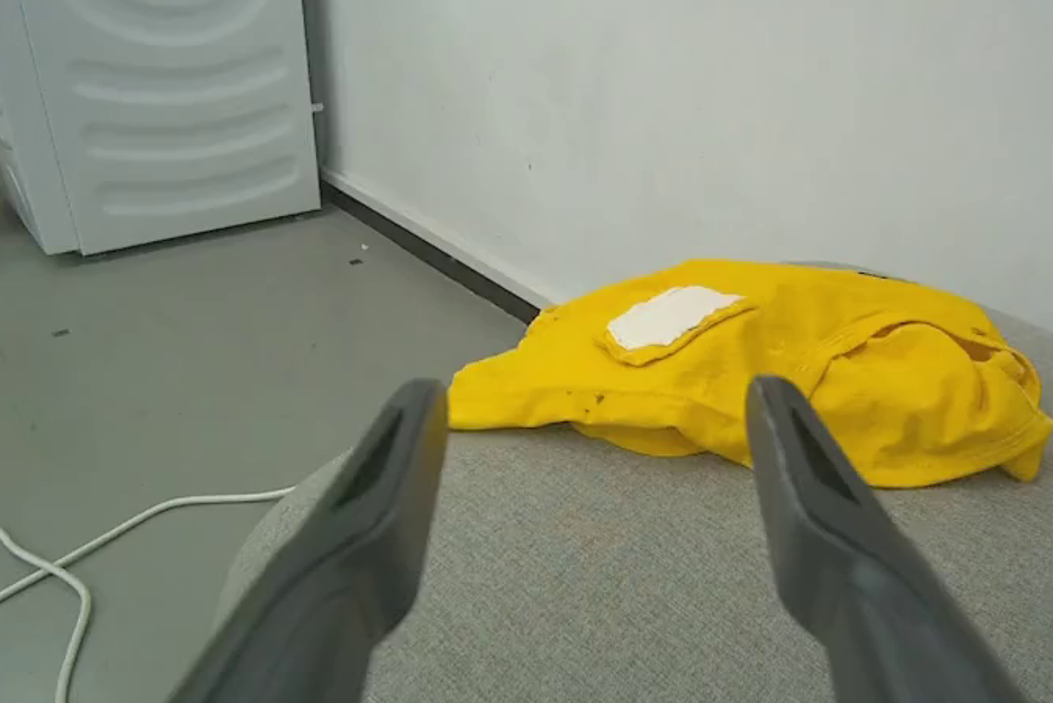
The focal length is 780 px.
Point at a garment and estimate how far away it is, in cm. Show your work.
Pixel: (632, 365)
Endpoints: (525, 332), (1038, 402)
Size in pixels = √((1038 − 525)² + (402 − 332)²) = 518 px
Physical size ≈ 27.2 cm
Distance = focal length × physical size ÷ size in pixels = 780 × 27.2 ÷ 518 = 41.0 cm
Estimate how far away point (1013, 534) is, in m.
0.322
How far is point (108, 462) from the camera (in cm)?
88.4
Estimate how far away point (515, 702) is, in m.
0.265
